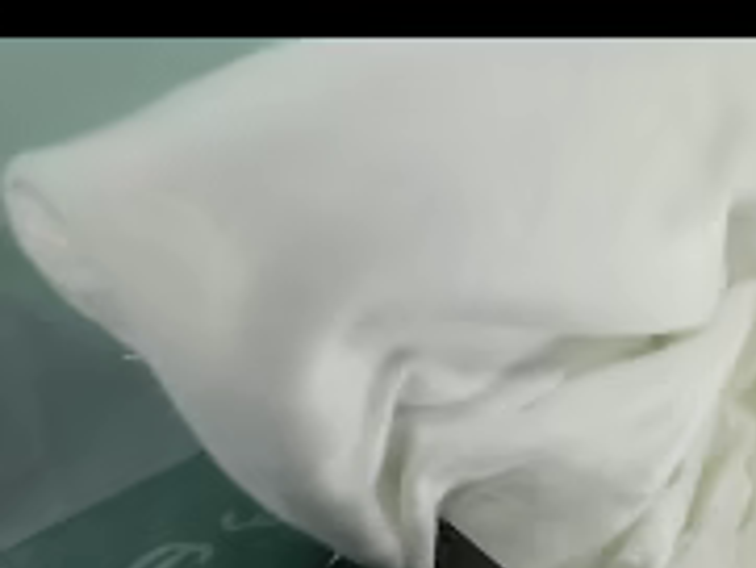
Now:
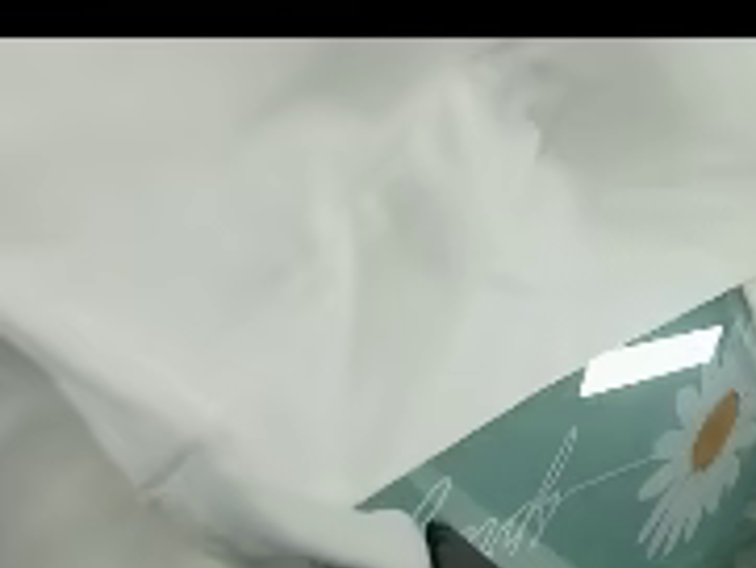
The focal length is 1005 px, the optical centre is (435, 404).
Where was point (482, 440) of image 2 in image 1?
out of view
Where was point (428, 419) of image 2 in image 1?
out of view
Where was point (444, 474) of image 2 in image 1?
out of view
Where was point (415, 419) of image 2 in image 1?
out of view
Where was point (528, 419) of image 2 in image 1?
out of view
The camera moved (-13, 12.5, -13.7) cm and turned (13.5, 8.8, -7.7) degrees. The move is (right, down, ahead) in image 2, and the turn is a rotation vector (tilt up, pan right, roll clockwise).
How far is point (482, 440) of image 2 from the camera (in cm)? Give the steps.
Same point in image 1: out of view, so can't triangulate
Depth ≈ 29.0 cm
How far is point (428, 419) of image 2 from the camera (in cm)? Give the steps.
Same point in image 1: out of view, so can't triangulate
Depth ≈ 25.3 cm
